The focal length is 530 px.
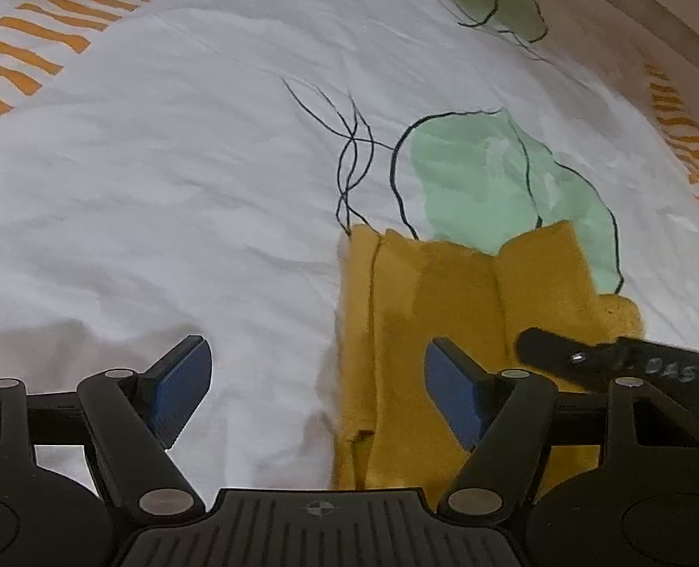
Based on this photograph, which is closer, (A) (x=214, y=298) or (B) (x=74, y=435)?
(B) (x=74, y=435)

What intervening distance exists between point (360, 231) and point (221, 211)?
94 millimetres

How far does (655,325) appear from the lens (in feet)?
1.353

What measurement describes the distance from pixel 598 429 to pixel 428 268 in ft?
0.861

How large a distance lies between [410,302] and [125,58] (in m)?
0.287

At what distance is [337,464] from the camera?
24.4 cm

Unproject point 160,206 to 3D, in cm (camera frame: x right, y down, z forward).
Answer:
(-11.3, -4.5, 29.5)

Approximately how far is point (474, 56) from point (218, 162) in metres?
0.427

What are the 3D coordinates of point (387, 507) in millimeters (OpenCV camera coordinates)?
(5, 29, 63)

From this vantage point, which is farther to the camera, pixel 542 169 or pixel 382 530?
pixel 542 169

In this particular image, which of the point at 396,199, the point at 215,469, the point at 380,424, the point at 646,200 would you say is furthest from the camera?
the point at 646,200

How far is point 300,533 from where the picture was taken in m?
0.057

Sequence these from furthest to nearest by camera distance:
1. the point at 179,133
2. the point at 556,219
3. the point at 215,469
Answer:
the point at 556,219
the point at 179,133
the point at 215,469

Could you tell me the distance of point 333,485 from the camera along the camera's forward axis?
0.776ft

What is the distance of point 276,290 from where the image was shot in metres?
0.296

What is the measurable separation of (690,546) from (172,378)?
111 millimetres

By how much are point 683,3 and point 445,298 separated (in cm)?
109.0

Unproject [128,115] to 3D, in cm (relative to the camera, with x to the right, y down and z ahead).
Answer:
(-15.4, -11.5, 32.6)

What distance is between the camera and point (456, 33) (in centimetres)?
63.5

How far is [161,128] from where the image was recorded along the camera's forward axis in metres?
0.334

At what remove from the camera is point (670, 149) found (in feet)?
2.427

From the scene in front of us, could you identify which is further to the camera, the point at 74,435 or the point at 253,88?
the point at 253,88

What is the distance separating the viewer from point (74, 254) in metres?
0.249
